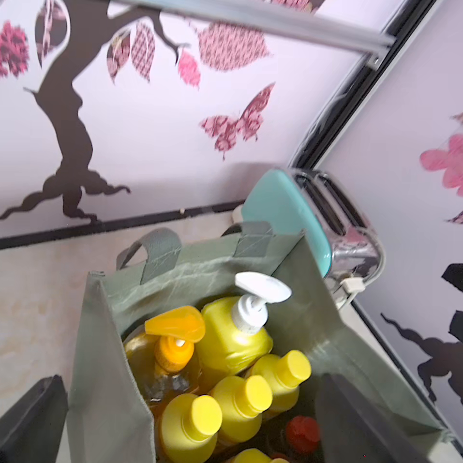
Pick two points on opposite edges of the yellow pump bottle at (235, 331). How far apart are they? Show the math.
Real size ≈ 12.2 cm
Edge pixels: (218, 381), (257, 272)
Size in pixels = √((257 − 218)² + (381 − 272)²) = 116 px
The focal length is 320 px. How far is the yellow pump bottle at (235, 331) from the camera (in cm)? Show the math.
Distance from the camera = focal length × real size ÷ size in pixels = 320 × 12.2 ÷ 116 = 33.7 cm
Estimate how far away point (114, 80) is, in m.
0.488
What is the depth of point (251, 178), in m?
0.872
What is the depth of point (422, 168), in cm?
67.7
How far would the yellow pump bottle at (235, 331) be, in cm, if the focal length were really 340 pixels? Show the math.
Distance from the camera = focal length × real size ÷ size in pixels = 340 × 12.2 ÷ 116 = 35.8 cm
